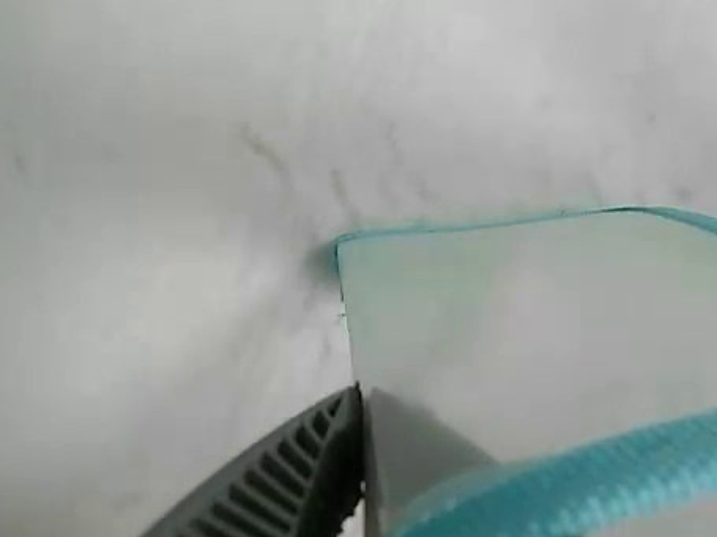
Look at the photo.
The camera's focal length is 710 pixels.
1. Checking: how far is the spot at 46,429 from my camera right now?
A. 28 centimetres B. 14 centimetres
A.
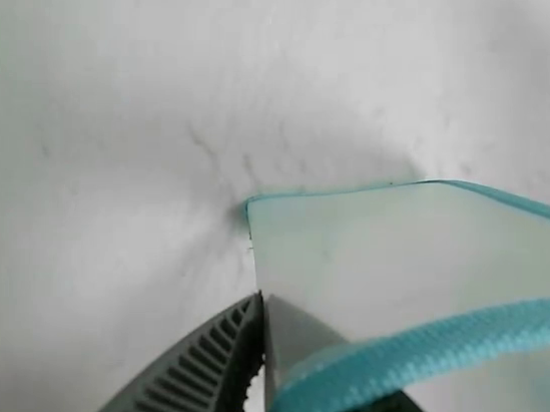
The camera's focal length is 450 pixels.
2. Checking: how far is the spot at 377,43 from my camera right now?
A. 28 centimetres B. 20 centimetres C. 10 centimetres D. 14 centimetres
A.
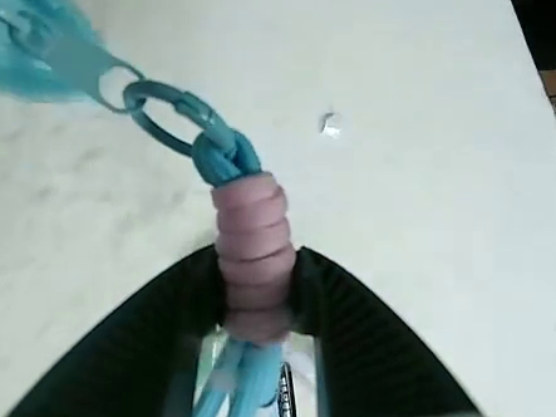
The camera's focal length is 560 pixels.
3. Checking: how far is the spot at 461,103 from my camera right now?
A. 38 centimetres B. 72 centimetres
A.
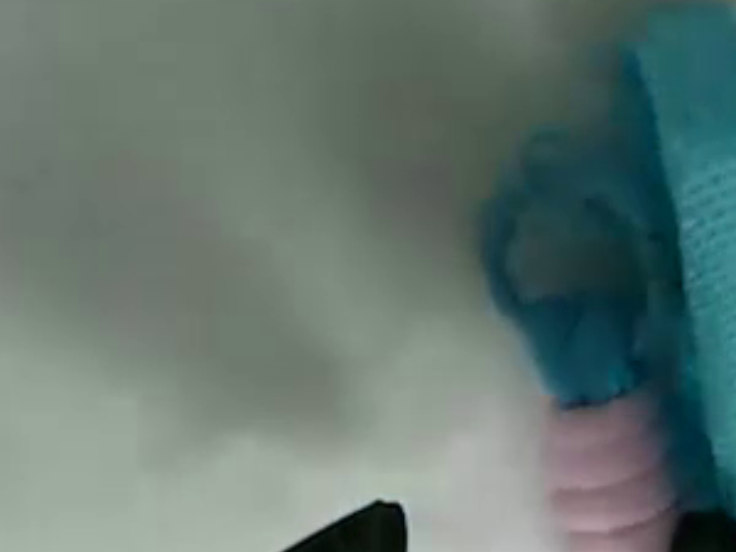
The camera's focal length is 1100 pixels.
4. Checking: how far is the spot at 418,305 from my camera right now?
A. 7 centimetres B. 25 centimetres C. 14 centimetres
C.
